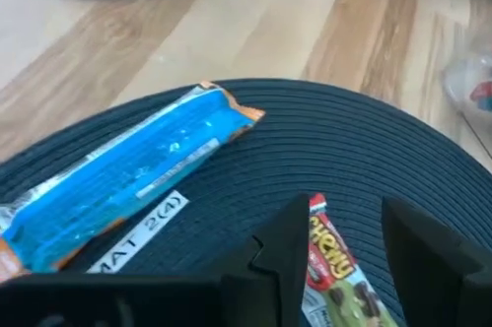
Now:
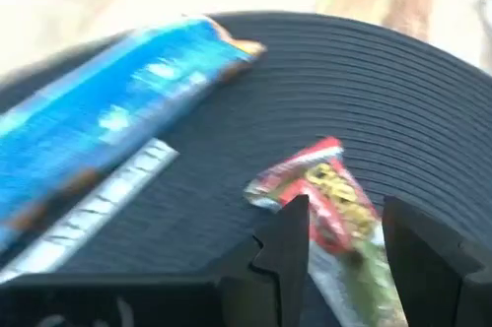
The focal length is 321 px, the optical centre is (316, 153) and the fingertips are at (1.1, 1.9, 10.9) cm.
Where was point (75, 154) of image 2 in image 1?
[113, 207]
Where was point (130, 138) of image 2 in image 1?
[157, 191]
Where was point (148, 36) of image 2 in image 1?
[175, 105]
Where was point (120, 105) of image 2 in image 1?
[152, 165]
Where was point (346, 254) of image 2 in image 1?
[329, 291]
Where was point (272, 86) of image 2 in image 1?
[269, 146]
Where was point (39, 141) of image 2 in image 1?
[85, 198]
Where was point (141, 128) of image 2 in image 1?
[166, 183]
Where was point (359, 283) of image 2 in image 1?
[340, 315]
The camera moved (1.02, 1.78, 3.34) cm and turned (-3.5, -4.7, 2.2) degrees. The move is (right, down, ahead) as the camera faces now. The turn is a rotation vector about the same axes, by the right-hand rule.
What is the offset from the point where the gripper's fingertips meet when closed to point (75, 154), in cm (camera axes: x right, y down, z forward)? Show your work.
Same point in image 1: (113, 207)
Lens distortion: small
With the camera's turn undone = (113, 207) rotated by (3.5, 4.7, -2.2) degrees = (151, 192)
Shift in x = 151 - 75 = 76 px
Pixels from centre = 151 - 316 = -165 px
Depth = (focal length * move right - pixels from centre * move ahead) / shift = (321 * 1.02 - (-165) * 3.34) / 76 = (327.42 - (-551.1)) / 76 = 878.52 / 76 = 11.6 cm
Right of the camera = (x - centre x) * depth / focal length = (75 - 316) * 11.6 / 321 = -8.7 cm
Down from the camera = (y - centre y) * depth / focal length = (154 - 153) * 11.6 / 321 = 0.0 cm
From the fingertips = (right, down, depth) - fingertips = (-8.7, 0.0, 11.6) - (1.1, 1.9, 10.9) = (-9.8, -1.9, 0.7) cm
Between the fingers? no
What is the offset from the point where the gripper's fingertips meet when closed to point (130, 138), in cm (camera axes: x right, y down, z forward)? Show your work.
Same point in image 1: (157, 191)
Lens distortion: small
With the camera's turn undone = (157, 191) rotated by (3.5, 4.7, -2.2) degrees = (190, 176)
Shift in x = 190 - 130 = 60 px
Pixels from centre = 190 - 316 = -126 px
Depth = (focal length * move right - pixels from centre * move ahead) / shift = (321 * 1.02 - (-126) * 3.34) / 60 = (327.42 - (-420.84)) / 60 = 748.26 / 60 = 12.5 cm
Right of the camera = (x - centre x) * depth / focal length = (130 - 316) * 12.5 / 321 = -7.2 cm
Down from the camera = (y - centre y) * depth / focal length = (138 - 153) * 12.5 / 321 = -0.6 cm
From the fingertips = (right, down, depth) - fingertips = (-7.2, -0.6, 12.5) - (1.1, 1.9, 10.9) = (-8.3, -2.5, 1.6) cm
Between the fingers? no
